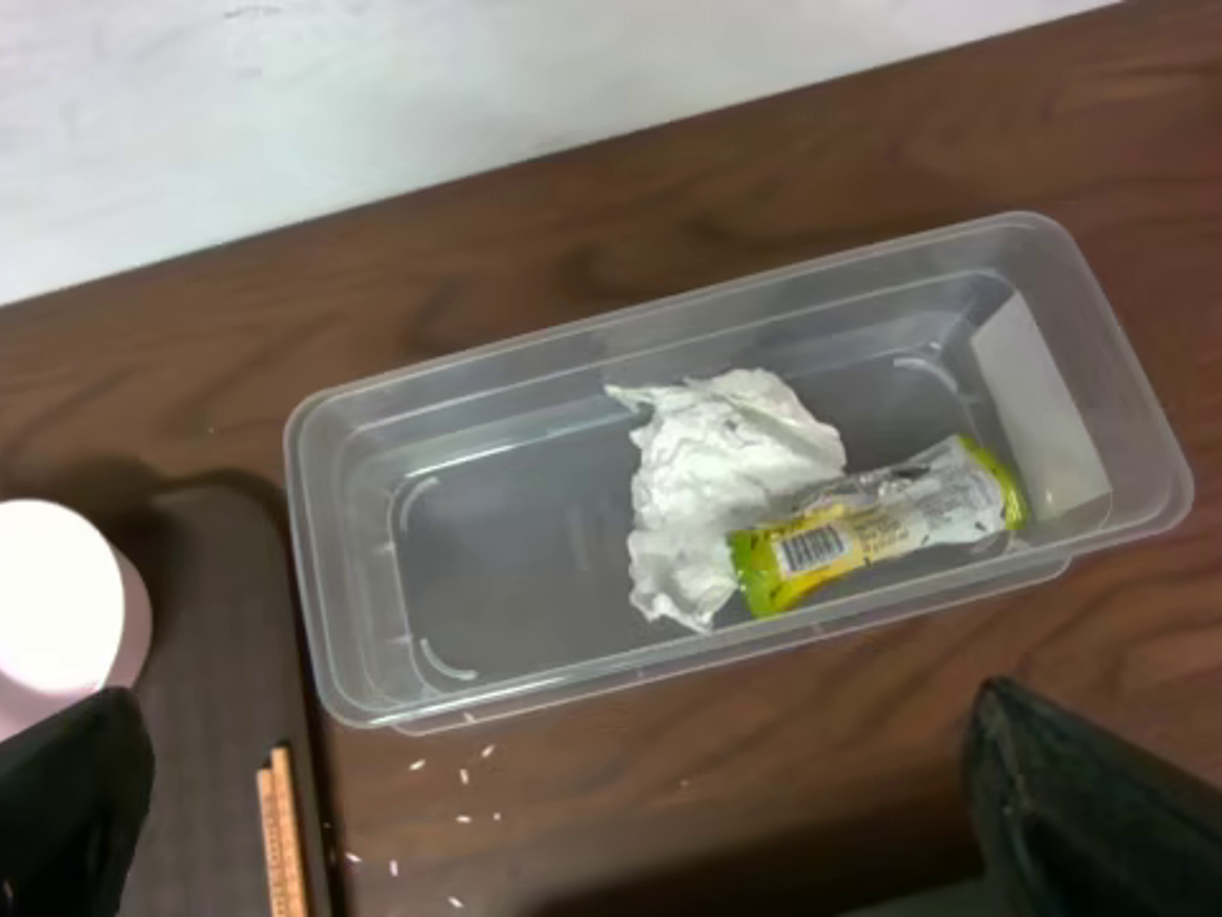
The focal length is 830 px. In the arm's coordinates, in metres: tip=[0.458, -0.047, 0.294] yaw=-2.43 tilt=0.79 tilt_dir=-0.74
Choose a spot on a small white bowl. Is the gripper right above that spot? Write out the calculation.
Small white bowl: at (19, 615)
Where the gripper would land: (618, 758)
Gap right in the image ~ -0.298 m
Gap up in the image ~ 0.066 m
Image right, in the arm's axes = (cos(yaw), sin(yaw)) = (cos(-2.43), sin(-2.43)) = (-0.757, -0.653)
Image up, in the arm's axes = (-sin(yaw), cos(yaw)) = (0.653, -0.757)
Move = gap right * image right + gap up * image up = -0.298 * (-0.757, -0.653) + 0.066 * (0.653, -0.757) = (0.269, 0.145) m
Target = tip + move = (0.458, -0.047) + (0.269, 0.145) = (0.727, 0.098) m
Length of the move = sqrt(0.269**2 + 0.145**2) = 0.306 m
Lined up (within 0.02 m)? 0.306 >= 0.02, so no
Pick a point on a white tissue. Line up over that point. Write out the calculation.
White tissue: at (737, 447)
Where the gripper would land: (618, 758)
Gap right in the image ~ 0.059 m
Gap up in the image ~ 0.134 m
Image right, in the arm's axes = (cos(yaw), sin(yaw)) = (cos(-2.43), sin(-2.43)) = (-0.757, -0.653)
Image up, in the arm's axes = (-sin(yaw), cos(yaw)) = (0.653, -0.757)
Move = gap right * image right + gap up * image up = 0.059 * (-0.757, -0.653) + 0.134 * (0.653, -0.757) = (0.043, -0.140) m
Target = tip + move = (0.458, -0.047) + (0.043, -0.140) = (0.501, -0.187) m
Length of the move = sqrt(0.043**2 + (-0.140)**2) = 0.146 m
Lined up already (within 0.02 m)? 0.146 >= 0.02, so no
